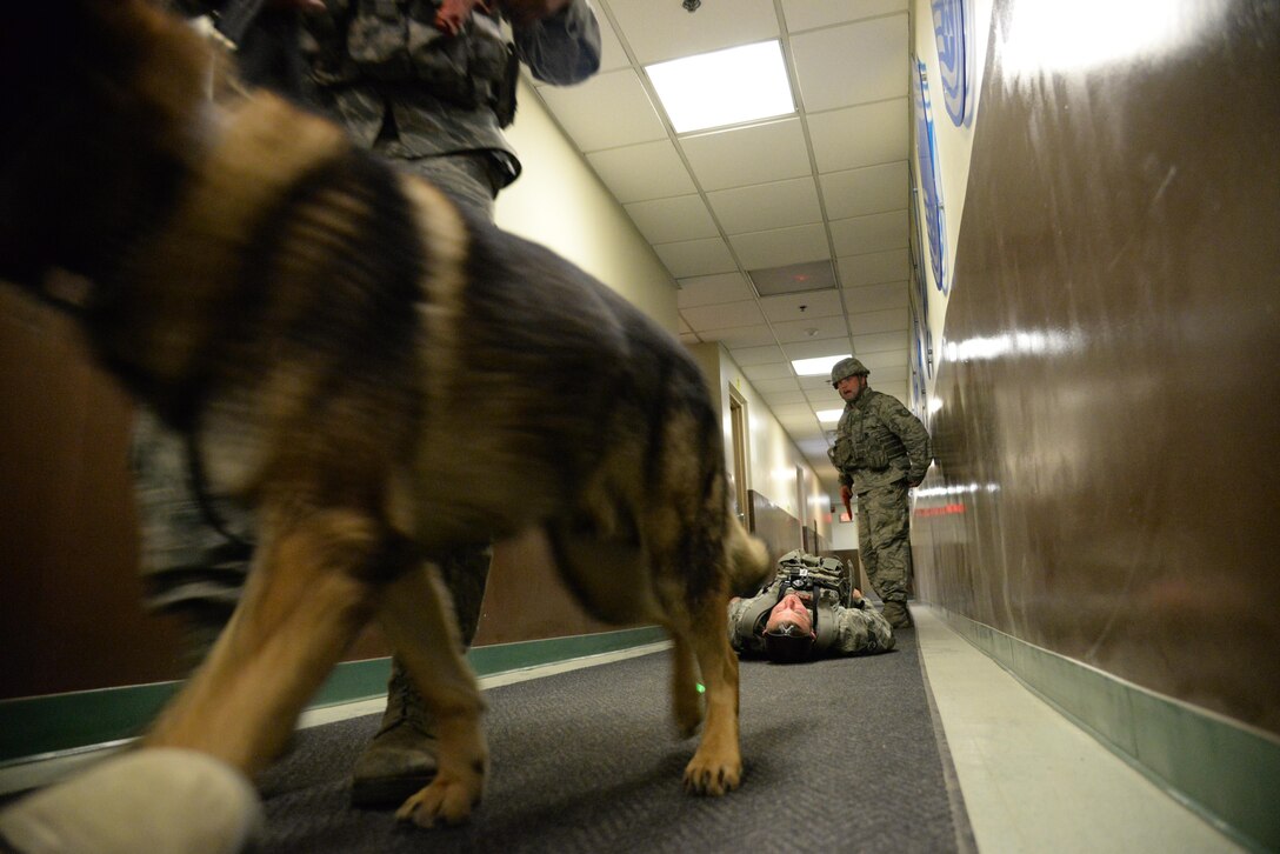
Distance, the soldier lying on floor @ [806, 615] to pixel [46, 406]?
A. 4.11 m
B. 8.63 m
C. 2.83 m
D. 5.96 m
C
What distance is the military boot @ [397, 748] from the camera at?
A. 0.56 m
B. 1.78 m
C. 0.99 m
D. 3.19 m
B
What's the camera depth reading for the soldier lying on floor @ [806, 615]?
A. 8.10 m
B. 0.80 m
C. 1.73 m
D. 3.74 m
D
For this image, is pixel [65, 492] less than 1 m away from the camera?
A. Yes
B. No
B
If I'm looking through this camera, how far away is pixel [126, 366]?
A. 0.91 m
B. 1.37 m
B
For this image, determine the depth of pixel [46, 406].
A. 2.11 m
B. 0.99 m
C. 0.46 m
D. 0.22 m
A
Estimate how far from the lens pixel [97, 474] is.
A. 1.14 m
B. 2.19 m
B
